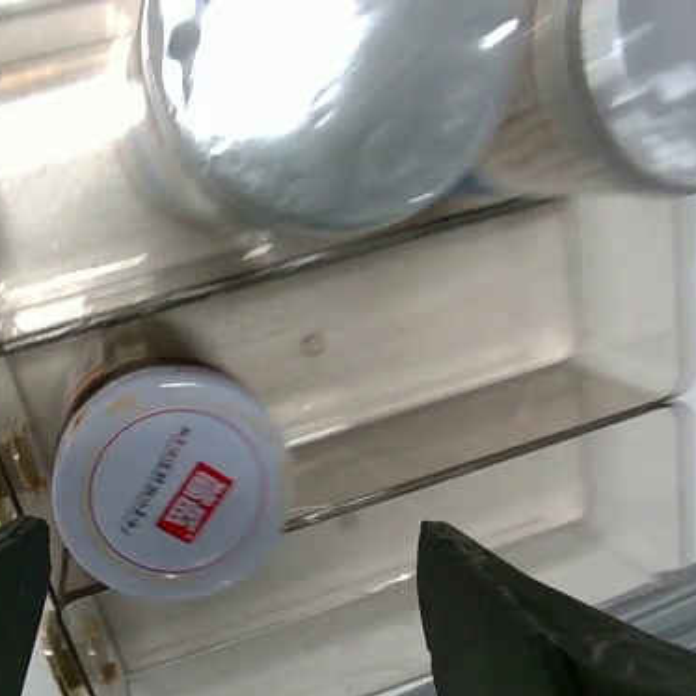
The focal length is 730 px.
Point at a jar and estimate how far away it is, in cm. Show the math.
Position in the image: (326, 120)
Edge pixels: (146, 119), (497, 119)
Size in pixels = 497 - 146 = 351 px
True size: about 5.6 cm
Distance from the camera = focal length * true size / size in pixels = 730 * 5.6 / 351 = 11.6 cm
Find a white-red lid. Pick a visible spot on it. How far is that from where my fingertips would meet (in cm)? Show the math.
Where the fingertips would meet: pixel (229, 536), depth: about 14.9 cm
White-red lid: pixel (172, 464), depth: about 18.1 cm
Ahead = object depth - fingertip depth = 18.1 - 14.9 = 3.2 cm
Right of the fingertips: about -1.5 cm
Down from the fingertips: about -1.4 cm
Straight-line distance = sqrt(ahead^2 + right^2 + down^2) = sqrt(3.2^2 + (-1.5)^2 + (-1.4)^2) = 3.8 cm
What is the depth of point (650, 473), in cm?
33.6
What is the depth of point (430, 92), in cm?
11.3
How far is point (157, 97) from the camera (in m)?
0.109
